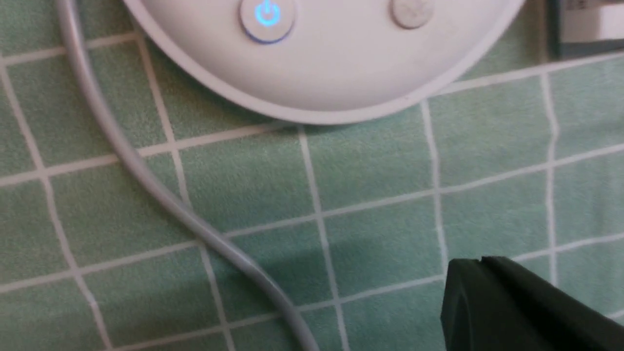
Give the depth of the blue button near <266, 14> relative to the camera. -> About 4.9 inches
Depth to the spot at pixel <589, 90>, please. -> About 6.9 inches
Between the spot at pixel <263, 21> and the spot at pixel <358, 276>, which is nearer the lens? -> The spot at pixel <263, 21>
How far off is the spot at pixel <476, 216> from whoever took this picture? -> About 7.3 inches
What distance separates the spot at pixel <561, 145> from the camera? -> About 7.1 inches
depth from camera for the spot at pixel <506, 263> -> About 4.3 inches
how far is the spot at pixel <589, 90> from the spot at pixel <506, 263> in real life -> About 4.2 inches
